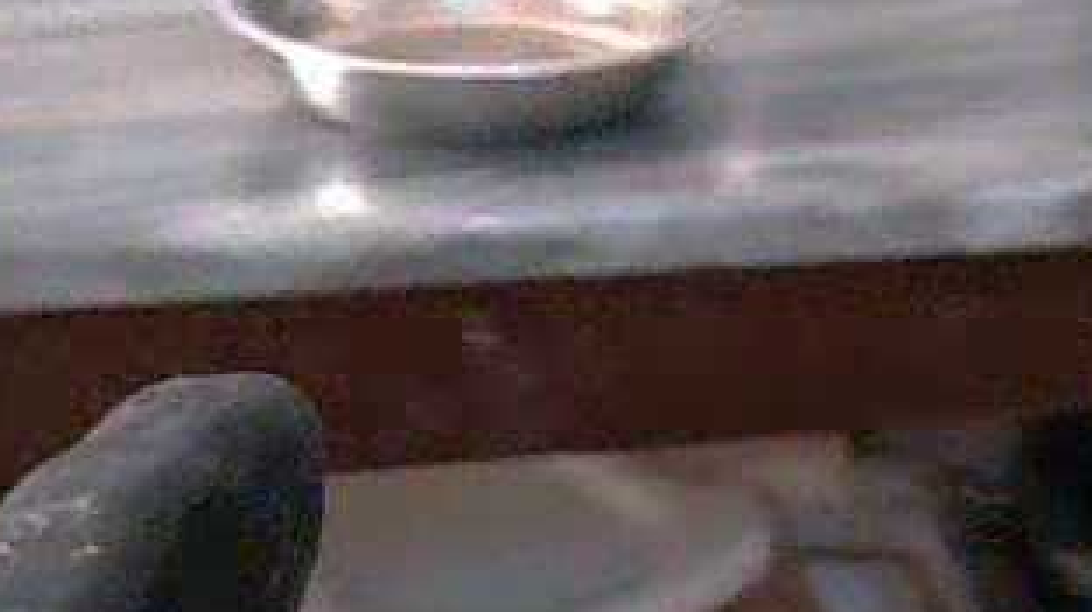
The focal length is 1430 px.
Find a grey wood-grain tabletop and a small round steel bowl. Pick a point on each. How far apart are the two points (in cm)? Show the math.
Grey wood-grain tabletop: at (981, 99), depth ≈ 41.1 cm
Small round steel bowl: at (463, 19), depth ≈ 43.8 cm
Difference in the image plane ≈ 15.6 cm
Depth difference = 43.8 - 41.1 = 2.7 cm
Total distance = sqrt(difference in the image plane^2 + depth difference^2) = sqrt(15.6^2 + 2.7^2) = 15.8 cm
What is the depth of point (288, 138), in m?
0.37
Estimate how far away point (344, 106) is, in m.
0.37
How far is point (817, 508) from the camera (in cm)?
95.1
